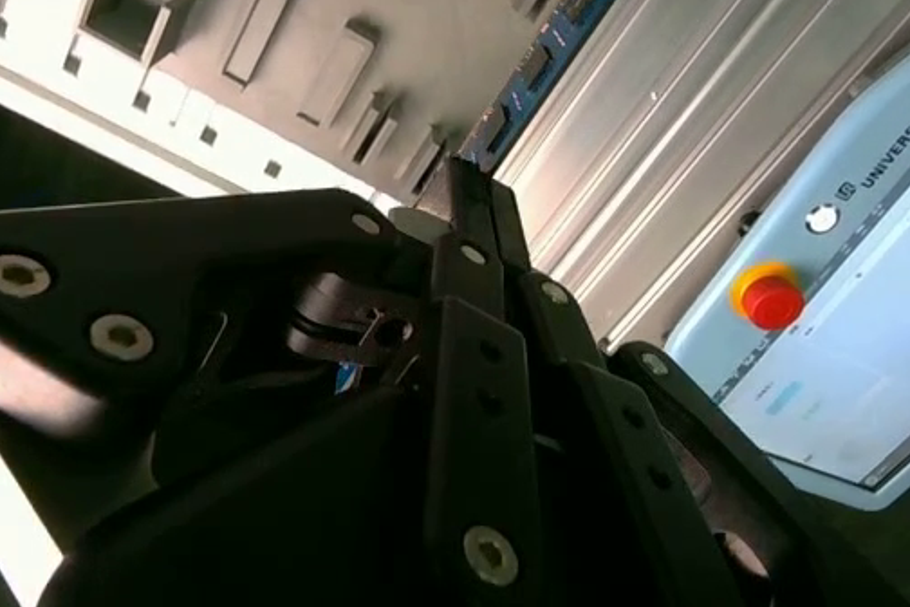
* **width across the red button located at <773, 300>:** 1.1in
* **the red button located at <773, 300> camera depth:** 14.8in
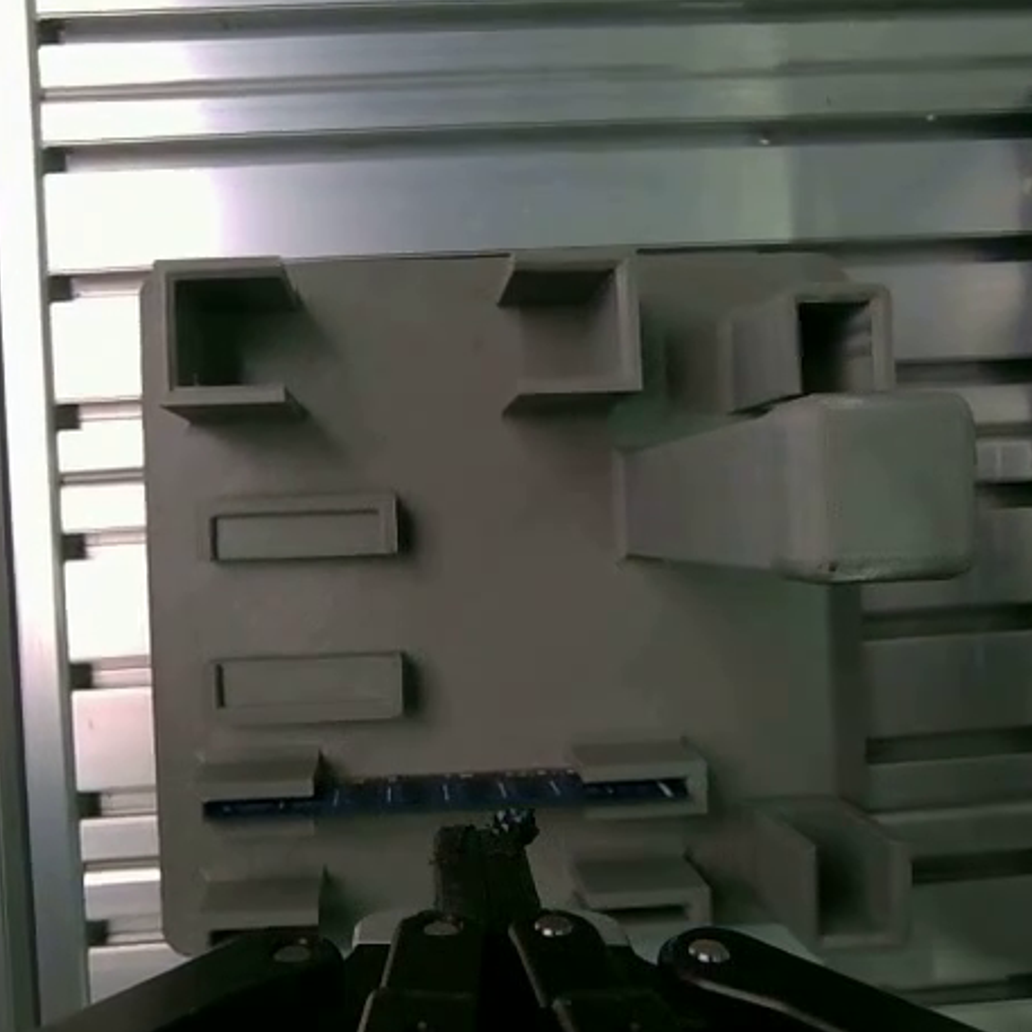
* **width across the grey plastic block located at <339, 525>:** 0.7in
* **the grey holder block located at <829, 488> camera depth:** 5.3in
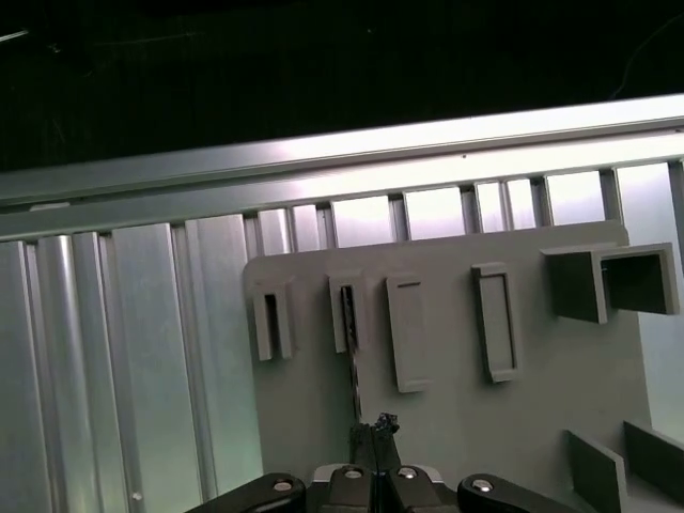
* **the grey plastic block located at <497, 309> camera depth:** 8.4in
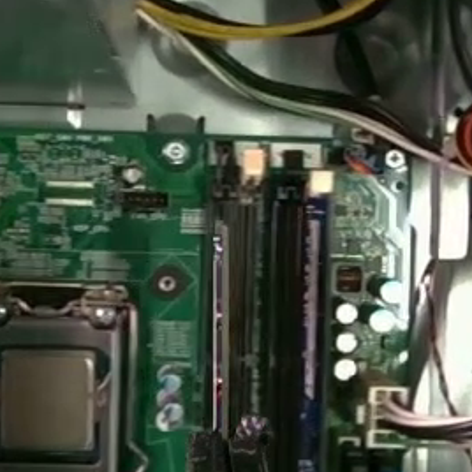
* **the processor chip located at <46, 414> camera depth:** 8.8in
